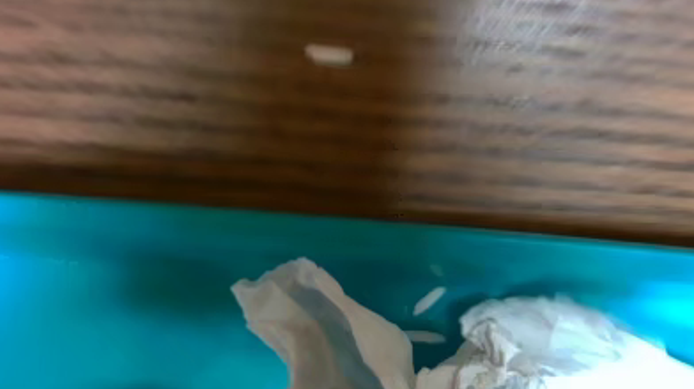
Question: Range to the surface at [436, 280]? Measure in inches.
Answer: 3.8

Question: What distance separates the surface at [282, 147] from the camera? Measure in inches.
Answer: 3.8

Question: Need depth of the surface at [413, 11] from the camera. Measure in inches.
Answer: 3.5

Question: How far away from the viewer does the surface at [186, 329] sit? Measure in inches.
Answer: 4.0

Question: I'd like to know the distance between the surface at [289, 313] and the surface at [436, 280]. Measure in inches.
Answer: 1.0

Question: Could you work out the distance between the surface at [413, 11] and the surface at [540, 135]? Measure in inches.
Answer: 1.1

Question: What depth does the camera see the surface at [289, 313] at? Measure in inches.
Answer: 3.7

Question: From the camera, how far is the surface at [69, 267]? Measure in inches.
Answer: 4.0

